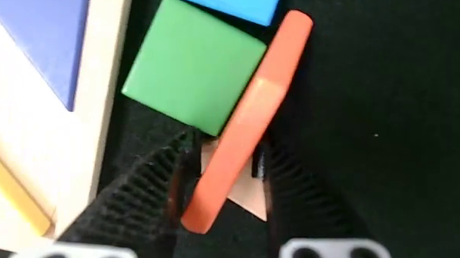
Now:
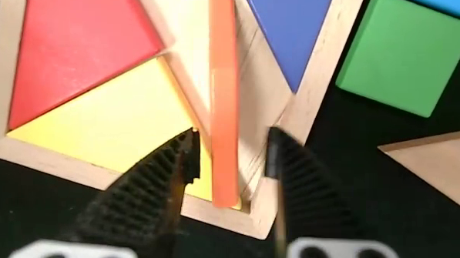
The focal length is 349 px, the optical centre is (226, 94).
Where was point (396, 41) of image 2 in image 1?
[174, 54]
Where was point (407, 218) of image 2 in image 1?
[225, 231]
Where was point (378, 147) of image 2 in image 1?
hidden
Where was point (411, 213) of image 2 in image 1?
[228, 226]
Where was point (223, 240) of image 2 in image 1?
out of view
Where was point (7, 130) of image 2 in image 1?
out of view
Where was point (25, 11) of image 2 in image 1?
out of view
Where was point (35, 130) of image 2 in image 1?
out of view
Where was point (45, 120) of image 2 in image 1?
out of view
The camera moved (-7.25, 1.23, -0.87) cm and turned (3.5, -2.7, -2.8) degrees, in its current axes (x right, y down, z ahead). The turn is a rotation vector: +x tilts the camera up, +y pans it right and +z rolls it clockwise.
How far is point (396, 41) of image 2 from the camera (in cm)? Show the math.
In image 1: (174, 54)
Lens distortion: small
Without the rotation = (174, 54) rotated by (-3.5, 2.7, 2.8) degrees = (192, 74)
Shift in x = 192 - 396 = -204 px
Pixels from centre = 192 - 226 = -34 px
Depth = (focal length * move right - pixels from centre * move ahead) / shift = (349 * (-7.25) - (-34) * (-0.87)) / (-204) = (-2530.25 - 29.58) / (-204) = -2559.83 / (-204) = 12.5 cm
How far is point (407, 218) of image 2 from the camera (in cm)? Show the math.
In image 1: (225, 231)
Lens distortion: small
Without the rotation = (225, 231) rotated by (-3.5, 2.7, 2.8) degrees = (234, 257)
Shift in x = 234 - 407 = -173 px
Pixels from centre = 234 - 226 = 8 px
Depth = (focal length * move right - pixels from centre * move ahead) / shift = (349 * (-7.25) - 8 * (-0.87)) / (-173) = (-2530.25 - (-6.96)) / (-173) = -2523.29 / (-173) = 14.6 cm
